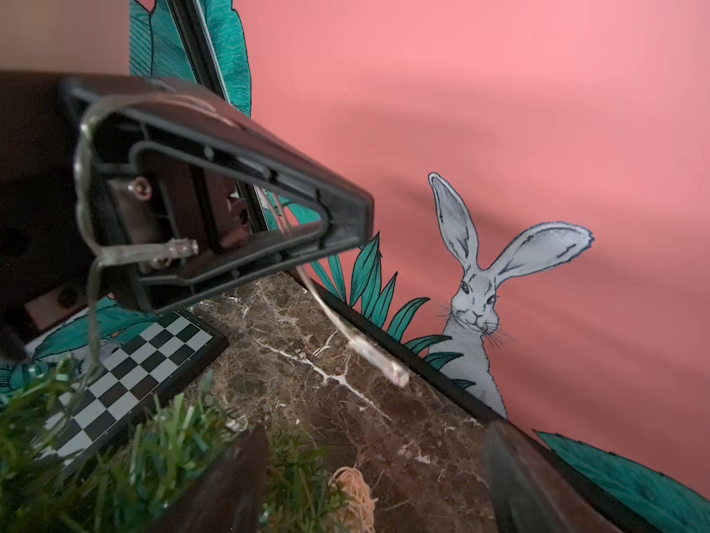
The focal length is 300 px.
How far does the camera sit from the point at (359, 365)?
[A] 9.9 inches
[B] 19.3 inches
[C] 37.8 inches
[D] 5.0 inches
Answer:
B
Give the depth of the point at (440, 133) relative to the camera.
[A] 11.9 inches
[B] 24.2 inches
[C] 17.0 inches
Answer:
A
how much further back is the point at (158, 340) compared to the point at (529, 224)
[A] 10.4 inches
[B] 21.2 inches
Answer:
A
Could you estimate how far the point at (485, 514) is from the camera?
[A] 6.1 inches
[B] 13.0 inches
[C] 2.9 inches
Answer:
B
Is the point at (418, 148) less than 30 inches out from the lens?
[A] Yes
[B] No
Answer:
A
